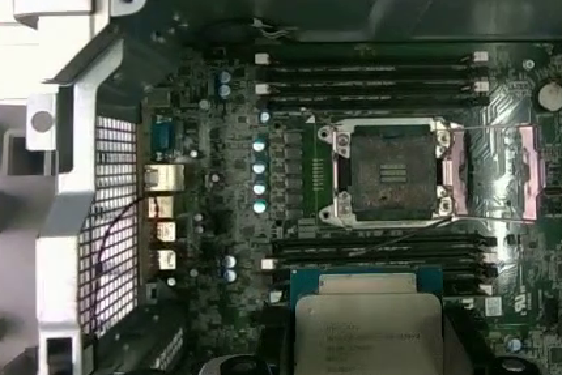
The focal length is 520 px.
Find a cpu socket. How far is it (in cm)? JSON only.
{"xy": [397, 167], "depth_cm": 35.8}
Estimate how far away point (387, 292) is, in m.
0.153
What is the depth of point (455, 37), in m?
0.360
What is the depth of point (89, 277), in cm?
21.9
